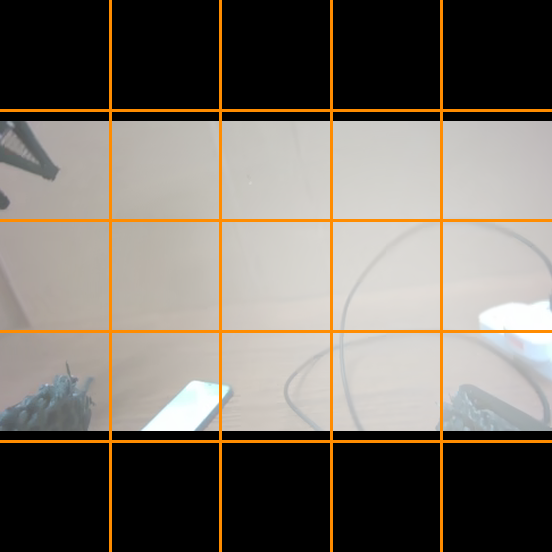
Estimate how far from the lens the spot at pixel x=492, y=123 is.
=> The spot at pixel x=492, y=123 sits about 49.7 cm away.
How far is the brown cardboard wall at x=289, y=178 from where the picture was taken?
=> Roughly 61.4 cm.
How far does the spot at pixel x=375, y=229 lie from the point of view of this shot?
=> Around 60.2 cm.
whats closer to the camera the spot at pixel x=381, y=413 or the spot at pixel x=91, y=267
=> That would be the spot at pixel x=381, y=413.
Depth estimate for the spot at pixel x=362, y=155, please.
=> Estimated at 56.5 cm.
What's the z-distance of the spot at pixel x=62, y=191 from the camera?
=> The depth is 77.4 cm.
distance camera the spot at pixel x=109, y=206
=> I'd estimate 75.1 cm.
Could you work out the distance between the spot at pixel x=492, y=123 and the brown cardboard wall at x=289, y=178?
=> It's about 30.2 cm.
